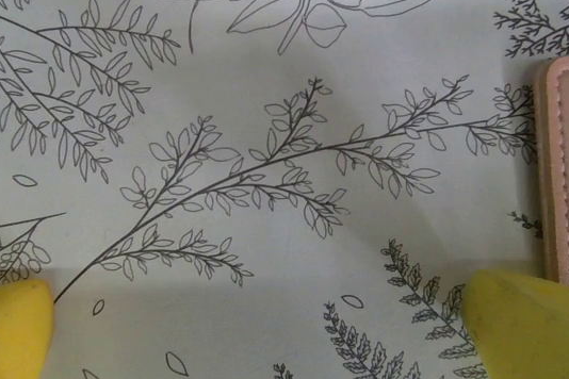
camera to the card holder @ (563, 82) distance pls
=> 89 millimeters
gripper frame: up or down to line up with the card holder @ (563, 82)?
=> up
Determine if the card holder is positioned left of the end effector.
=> no
